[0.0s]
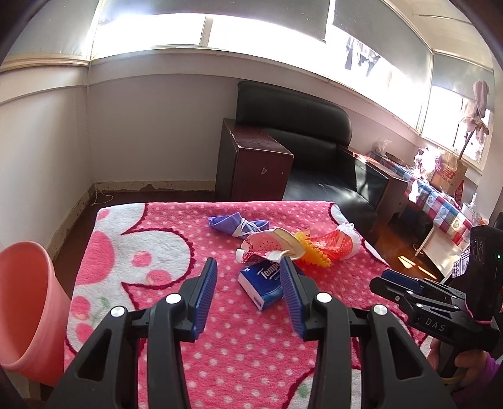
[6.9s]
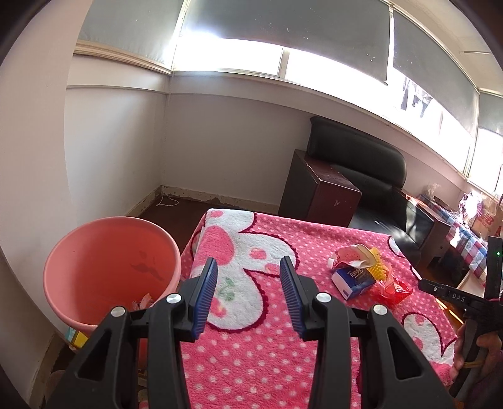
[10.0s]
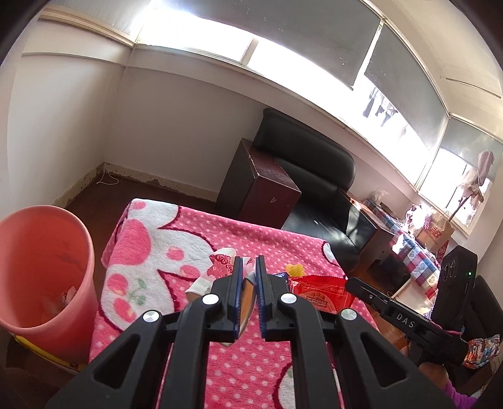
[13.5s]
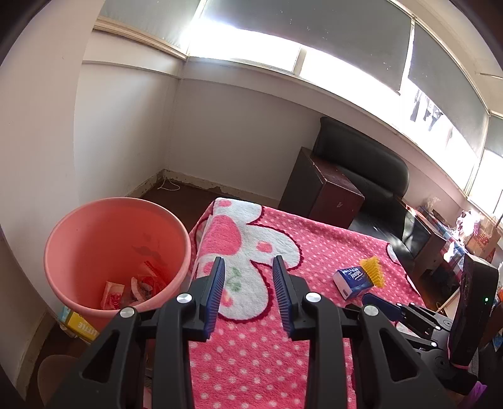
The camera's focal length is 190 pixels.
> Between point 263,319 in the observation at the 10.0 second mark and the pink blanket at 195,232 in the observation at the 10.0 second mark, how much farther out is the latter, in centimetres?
~29.7 centimetres
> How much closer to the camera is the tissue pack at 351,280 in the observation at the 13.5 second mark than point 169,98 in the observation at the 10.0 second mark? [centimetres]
71.9 centimetres
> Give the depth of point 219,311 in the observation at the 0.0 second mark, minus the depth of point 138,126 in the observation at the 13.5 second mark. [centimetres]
-69.5 centimetres
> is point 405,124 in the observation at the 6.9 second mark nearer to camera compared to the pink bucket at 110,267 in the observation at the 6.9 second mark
Nope
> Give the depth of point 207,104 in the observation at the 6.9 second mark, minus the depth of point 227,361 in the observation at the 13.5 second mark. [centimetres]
98.5 centimetres
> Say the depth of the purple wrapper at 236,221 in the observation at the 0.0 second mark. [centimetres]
~31.3 centimetres
